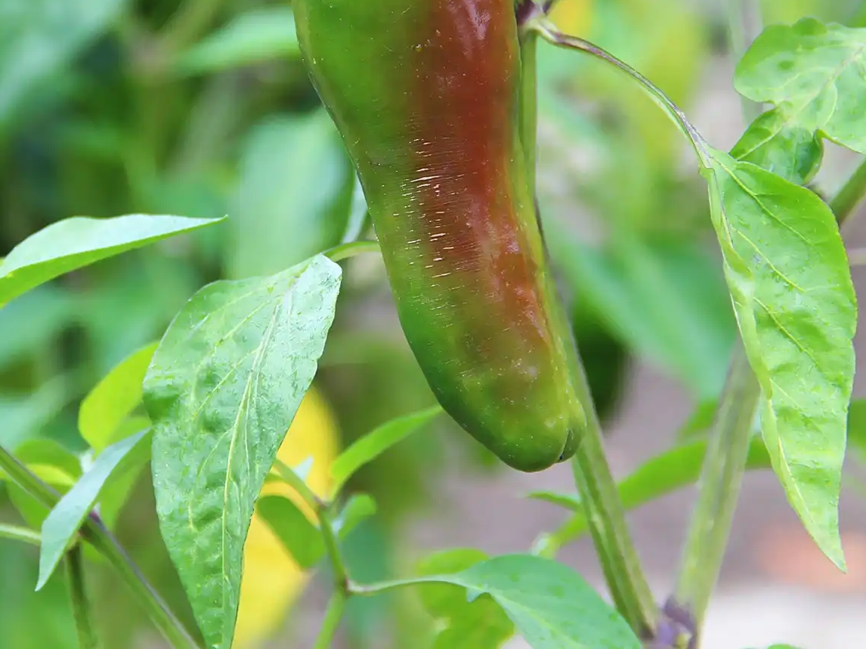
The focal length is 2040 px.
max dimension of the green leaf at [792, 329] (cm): 6
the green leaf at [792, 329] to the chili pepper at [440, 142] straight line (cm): 6
